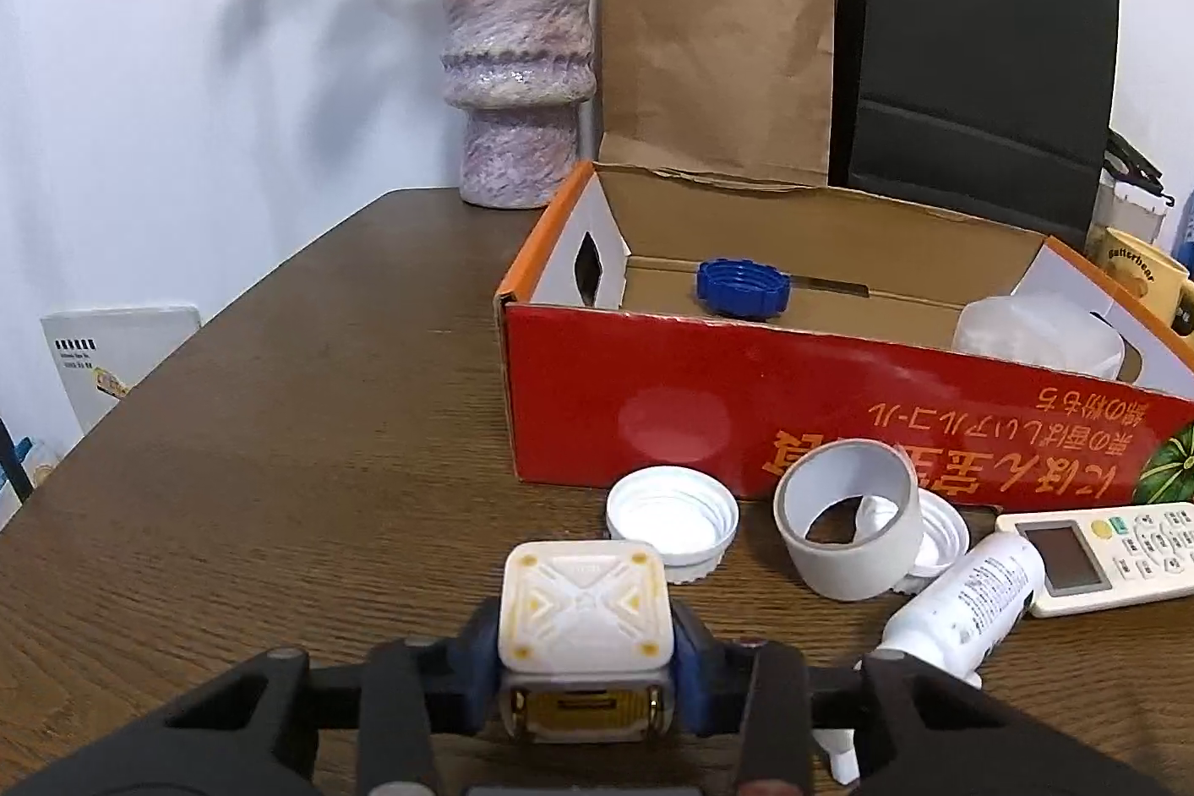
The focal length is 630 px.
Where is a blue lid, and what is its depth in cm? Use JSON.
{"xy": [742, 289], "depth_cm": 32.3}
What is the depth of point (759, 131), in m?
0.47
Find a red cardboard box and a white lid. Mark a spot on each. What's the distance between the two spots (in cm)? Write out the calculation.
Red cardboard box: at (761, 403), depth: about 18.9 cm
White lid: at (673, 509), depth: about 19.2 cm
Gap in the image plane: about 4.2 cm
Depth gap = 19.2 - 18.9 = 0.3 cm
Straight-line distance = sqrt(gap in the image plane^2 + depth gap^2) = sqrt(4.2^2 + 0.3^2) = 4.2 cm
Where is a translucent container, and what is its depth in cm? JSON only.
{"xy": [1032, 335], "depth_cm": 21.7}
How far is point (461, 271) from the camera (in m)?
0.39
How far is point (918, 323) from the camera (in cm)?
35.0
